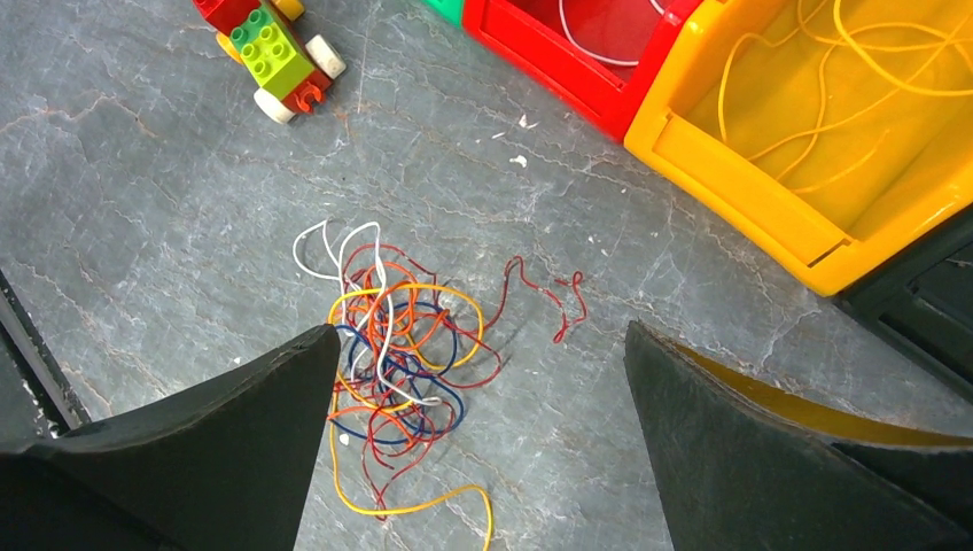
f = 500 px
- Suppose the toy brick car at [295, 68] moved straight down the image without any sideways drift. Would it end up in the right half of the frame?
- no
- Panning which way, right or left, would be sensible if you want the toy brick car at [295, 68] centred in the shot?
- left
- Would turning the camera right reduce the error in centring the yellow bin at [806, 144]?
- yes
